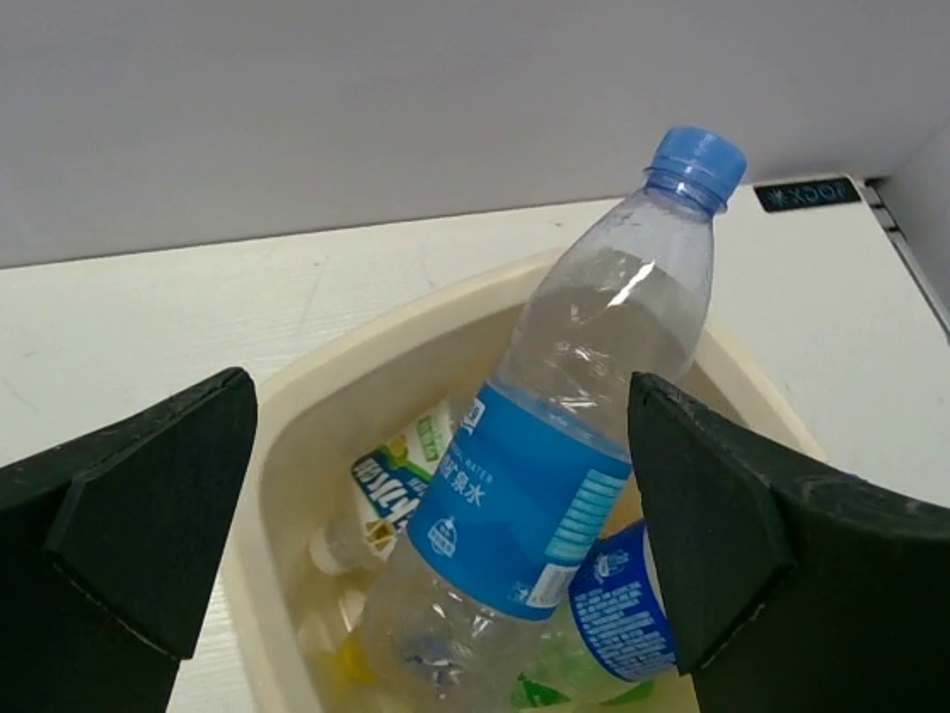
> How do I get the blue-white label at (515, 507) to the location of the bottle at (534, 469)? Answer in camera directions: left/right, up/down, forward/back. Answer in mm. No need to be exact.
right by 6 mm, up by 13 mm, back by 2 mm
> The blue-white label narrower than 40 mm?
no
